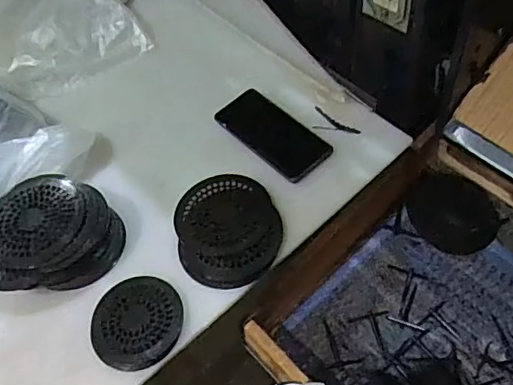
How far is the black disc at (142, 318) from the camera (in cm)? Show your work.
Opposite edges: (135, 276), (135, 371)
Real size across the view ≈ 10.4 cm
Size in the image = 371 - 276 = 95 px
Focal length ≈ 540 px
Distance from the camera = focal length * real size / size in the image = 540 * 10.4 / 95 = 59.1 cm
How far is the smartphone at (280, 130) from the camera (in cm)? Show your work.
Opposite edges: (233, 100), (315, 167)
Real size across the view ≈ 14.2 cm
Size in the image = sqrt((315 - 233)^2 + (167 - 100)^2) = 106 px
Distance from the camera = focal length * real size / size in the image = 540 * 14.2 / 106 = 72.3 cm
